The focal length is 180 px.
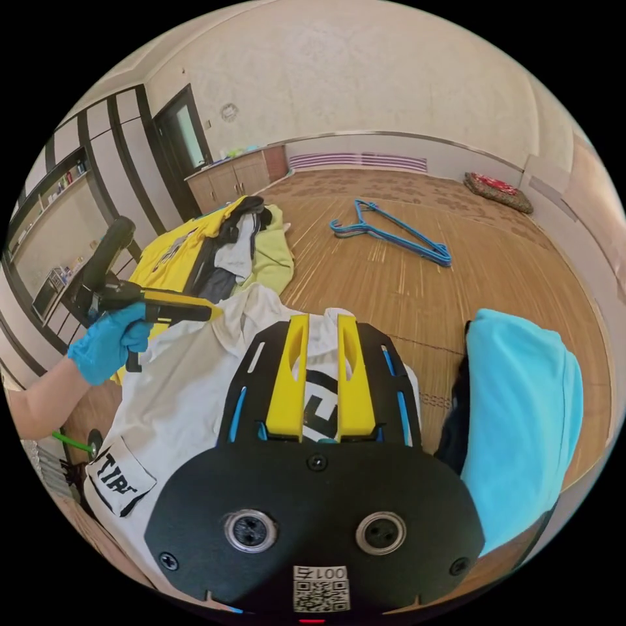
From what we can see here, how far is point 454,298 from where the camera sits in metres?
0.34

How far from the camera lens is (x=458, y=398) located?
7.83 inches

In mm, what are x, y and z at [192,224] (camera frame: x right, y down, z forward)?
(-513, -391, 612)

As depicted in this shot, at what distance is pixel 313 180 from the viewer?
1.21m

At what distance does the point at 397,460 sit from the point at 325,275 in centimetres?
41.3

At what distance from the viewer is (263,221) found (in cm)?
49.5

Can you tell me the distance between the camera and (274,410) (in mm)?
64

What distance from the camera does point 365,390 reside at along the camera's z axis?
0.07 metres

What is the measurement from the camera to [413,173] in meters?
1.20

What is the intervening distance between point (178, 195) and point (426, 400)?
372.6cm

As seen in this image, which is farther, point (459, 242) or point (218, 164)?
point (218, 164)

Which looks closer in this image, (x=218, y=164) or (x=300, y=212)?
(x=300, y=212)

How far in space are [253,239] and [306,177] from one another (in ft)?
4.34

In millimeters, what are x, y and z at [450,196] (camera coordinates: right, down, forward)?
(864, -769, 814)

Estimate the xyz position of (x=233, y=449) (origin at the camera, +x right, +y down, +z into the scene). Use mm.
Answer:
(-26, 42, 46)

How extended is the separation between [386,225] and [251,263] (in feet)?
1.53

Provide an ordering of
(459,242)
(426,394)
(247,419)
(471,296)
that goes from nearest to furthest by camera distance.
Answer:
(247,419), (426,394), (471,296), (459,242)

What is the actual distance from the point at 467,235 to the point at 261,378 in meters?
0.82

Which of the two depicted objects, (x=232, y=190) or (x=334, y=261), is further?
(x=232, y=190)

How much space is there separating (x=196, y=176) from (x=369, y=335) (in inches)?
100.70

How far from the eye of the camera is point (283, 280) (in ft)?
1.39

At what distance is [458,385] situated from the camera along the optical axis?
0.22 meters

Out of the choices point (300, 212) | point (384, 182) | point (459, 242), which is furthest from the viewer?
point (384, 182)
